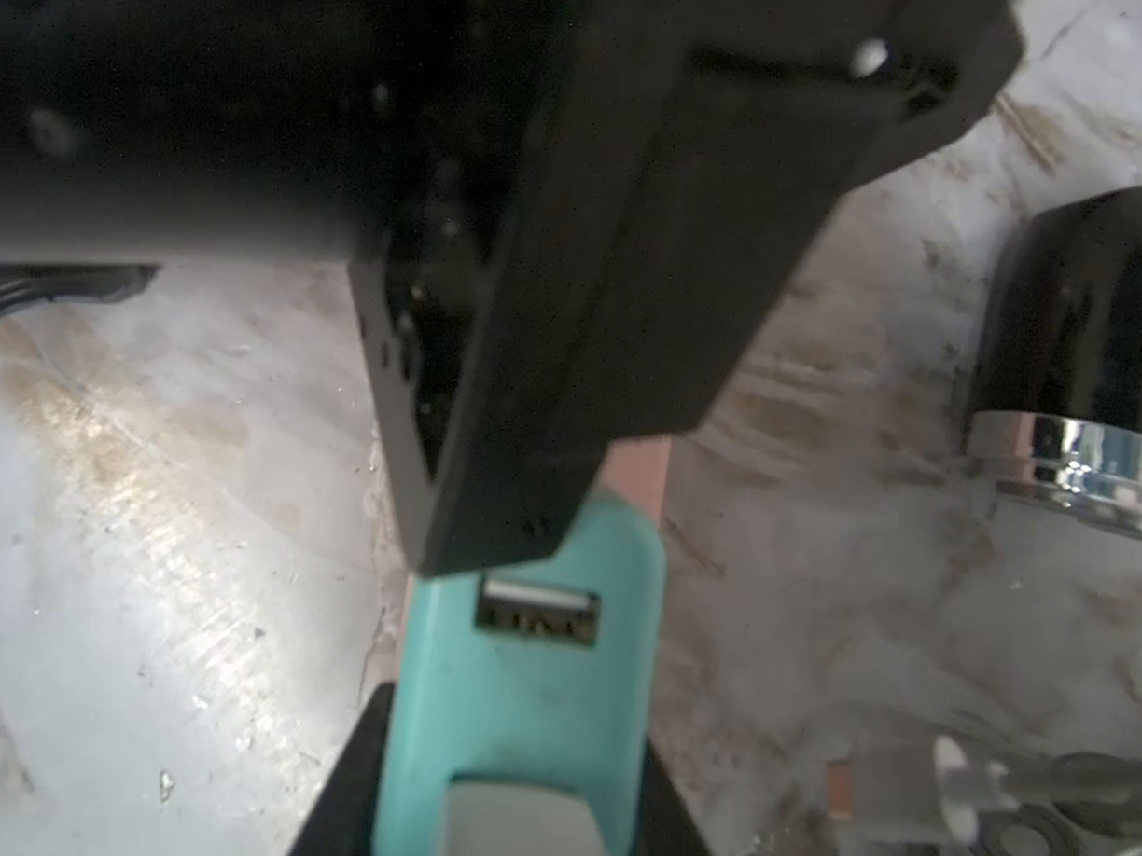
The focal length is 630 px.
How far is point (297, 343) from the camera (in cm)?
13.6
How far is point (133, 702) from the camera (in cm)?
12.9
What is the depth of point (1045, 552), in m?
0.158
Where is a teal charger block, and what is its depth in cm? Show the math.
Position in the image: (577, 704)
Endpoints: (399, 684), (646, 714)
Apparent span = √((646 - 399)² + (714 - 684)²) = 249 px
True span ≈ 2.5 cm
Distance = focal length · true span / apparent span = 630 · 2.5 / 249 = 6.3 cm
